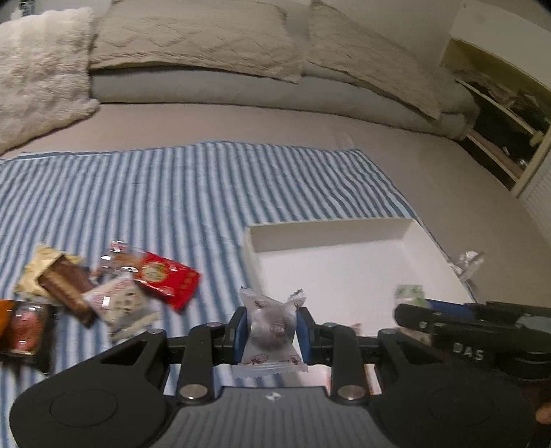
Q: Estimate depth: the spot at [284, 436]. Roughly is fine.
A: 0.04 m
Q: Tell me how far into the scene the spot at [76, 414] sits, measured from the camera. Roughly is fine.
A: 0.04 m
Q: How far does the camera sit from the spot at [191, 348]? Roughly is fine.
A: 0.08 m
